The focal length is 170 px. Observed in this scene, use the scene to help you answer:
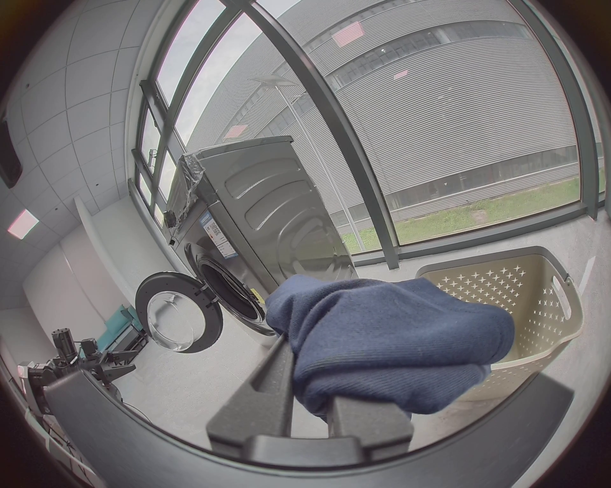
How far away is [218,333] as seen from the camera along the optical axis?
69.4cm

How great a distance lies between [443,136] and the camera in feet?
1.817

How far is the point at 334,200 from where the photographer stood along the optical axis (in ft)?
3.283

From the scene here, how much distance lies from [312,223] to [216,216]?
0.302 m

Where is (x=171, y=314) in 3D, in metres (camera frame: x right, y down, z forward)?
(-0.611, 0.325, 0.586)

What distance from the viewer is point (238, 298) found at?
699 millimetres

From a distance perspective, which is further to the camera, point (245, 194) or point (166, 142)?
point (166, 142)

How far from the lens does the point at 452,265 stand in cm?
32.4

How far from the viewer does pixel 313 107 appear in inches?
28.06

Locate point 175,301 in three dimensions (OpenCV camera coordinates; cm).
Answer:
(-56.9, 25.5, 58.4)

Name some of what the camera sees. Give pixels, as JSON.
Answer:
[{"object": "cloth", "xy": [395, 343]}]

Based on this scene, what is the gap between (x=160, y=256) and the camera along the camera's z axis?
3212 millimetres

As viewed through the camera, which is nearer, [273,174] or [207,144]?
[273,174]

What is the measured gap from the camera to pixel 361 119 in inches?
27.17

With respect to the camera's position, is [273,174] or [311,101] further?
[311,101]

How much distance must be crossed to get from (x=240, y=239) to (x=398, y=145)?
0.846m

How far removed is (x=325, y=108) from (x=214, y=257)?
746mm

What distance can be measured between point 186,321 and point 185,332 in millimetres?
94
